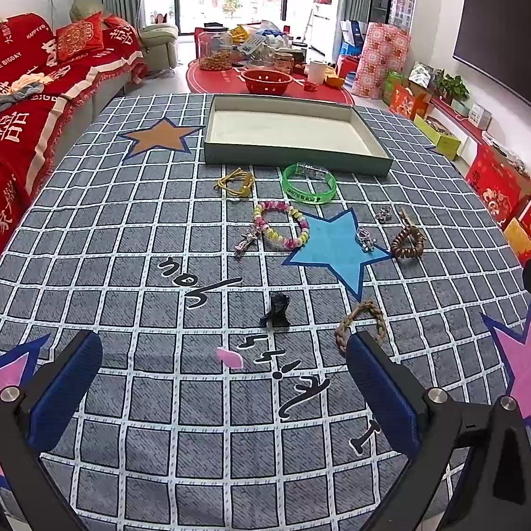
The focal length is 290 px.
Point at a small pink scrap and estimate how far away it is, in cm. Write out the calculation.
Position in the image: (225, 357)
Edges: (216, 354), (243, 363)
Apparent size = √((243 - 216)² + (363 - 354)²) = 28 px
Real size ≈ 2.3 cm
Depth = focal length × real size / apparent size = 290 × 2.3 / 28 = 23.8 cm
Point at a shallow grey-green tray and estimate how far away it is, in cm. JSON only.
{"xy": [267, 131], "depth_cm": 47.0}
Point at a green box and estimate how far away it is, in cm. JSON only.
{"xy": [446, 143], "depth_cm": 147.8}
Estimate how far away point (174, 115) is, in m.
0.522
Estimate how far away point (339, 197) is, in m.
0.358
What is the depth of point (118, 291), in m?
0.265
